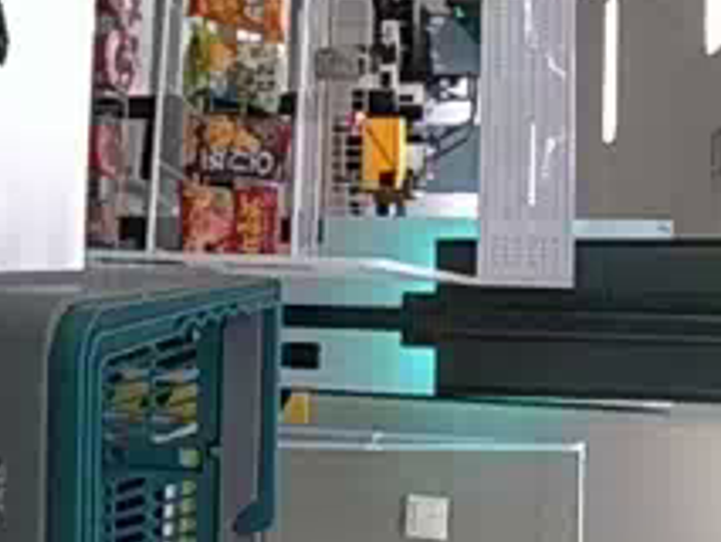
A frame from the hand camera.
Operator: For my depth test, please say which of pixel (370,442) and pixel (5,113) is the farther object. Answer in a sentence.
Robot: Between pixel (370,442) and pixel (5,113), the greater distance from the camera belongs to pixel (370,442).
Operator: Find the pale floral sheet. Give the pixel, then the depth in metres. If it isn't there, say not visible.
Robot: not visible
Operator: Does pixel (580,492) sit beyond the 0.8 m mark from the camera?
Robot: yep
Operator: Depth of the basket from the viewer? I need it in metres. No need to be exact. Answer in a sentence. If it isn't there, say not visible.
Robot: The basket sits 0.2 m from the camera.
